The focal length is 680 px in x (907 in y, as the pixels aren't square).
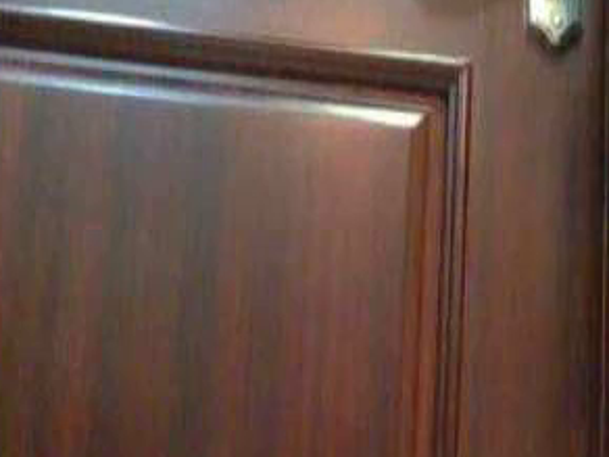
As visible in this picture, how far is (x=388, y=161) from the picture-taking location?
553 millimetres

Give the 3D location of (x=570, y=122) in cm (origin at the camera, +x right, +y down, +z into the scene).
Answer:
(22.2, -6.6, 55.8)

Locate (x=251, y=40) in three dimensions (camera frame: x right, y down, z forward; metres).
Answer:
(-0.041, -0.112, 0.569)

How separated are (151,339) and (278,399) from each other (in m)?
0.104

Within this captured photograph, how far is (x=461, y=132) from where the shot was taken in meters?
0.556

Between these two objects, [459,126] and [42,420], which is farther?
[459,126]

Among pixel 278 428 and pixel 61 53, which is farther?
pixel 61 53

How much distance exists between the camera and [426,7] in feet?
1.889

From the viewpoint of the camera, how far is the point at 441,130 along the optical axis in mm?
559

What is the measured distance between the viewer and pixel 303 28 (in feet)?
1.874

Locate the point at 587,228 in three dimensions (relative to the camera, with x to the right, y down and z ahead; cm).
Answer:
(23.2, 0.0, 54.2)

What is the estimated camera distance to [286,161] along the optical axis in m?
0.552

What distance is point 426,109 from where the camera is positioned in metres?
0.561

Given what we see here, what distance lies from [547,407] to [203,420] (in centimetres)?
27.0

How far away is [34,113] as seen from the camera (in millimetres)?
555

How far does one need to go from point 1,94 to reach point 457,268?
0.374 m

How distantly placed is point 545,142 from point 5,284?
0.436m

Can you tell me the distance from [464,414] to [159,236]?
26.0cm

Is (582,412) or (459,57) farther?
(459,57)

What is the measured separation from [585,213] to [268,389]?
278mm

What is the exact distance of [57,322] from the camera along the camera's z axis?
527 mm
